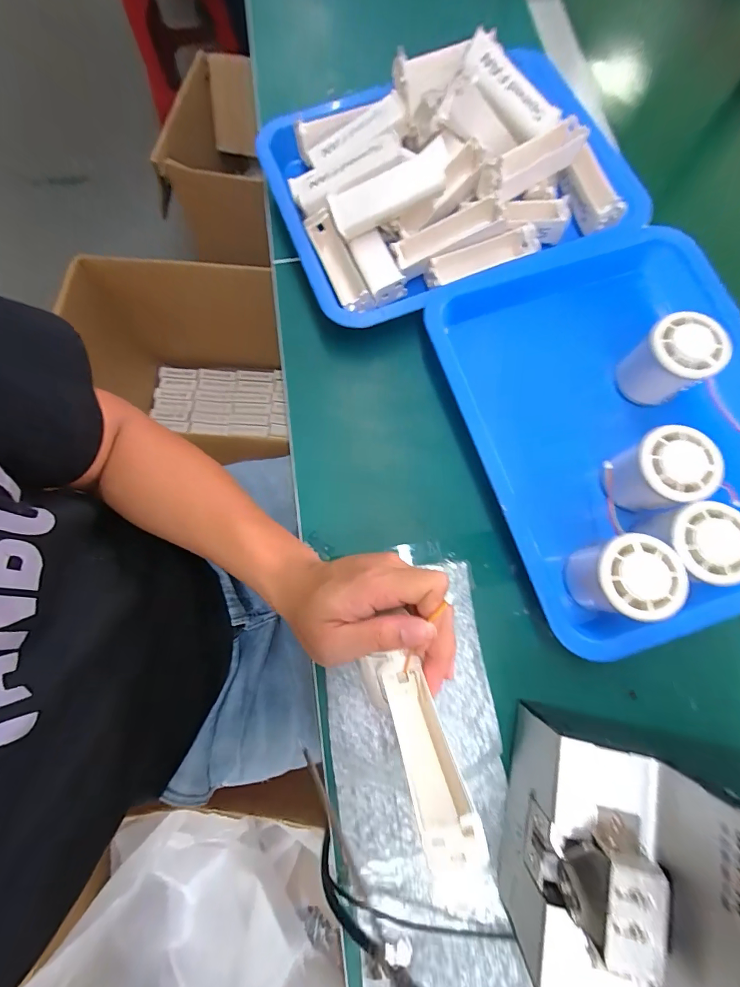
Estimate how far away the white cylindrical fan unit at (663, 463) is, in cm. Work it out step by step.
Endpoints: (602, 475), (722, 458)
True size ≈ 9.5 cm
Size in pixels = √((722 - 602)² + (475 - 458)²) = 121 px
Focal length ≈ 390 px
Distance from the camera = focal length × true size / size in pixels = 390 × 9.5 / 121 = 30.6 cm
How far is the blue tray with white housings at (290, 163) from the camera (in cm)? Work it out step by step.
Endpoints: (289, 237), (596, 123)
True size ≈ 31.4 cm
Size in pixels = √((596 - 289)² + (237 - 123)²) = 327 px
Distance from the camera = focal length × true size / size in pixels = 390 × 31.4 / 327 = 37.4 cm
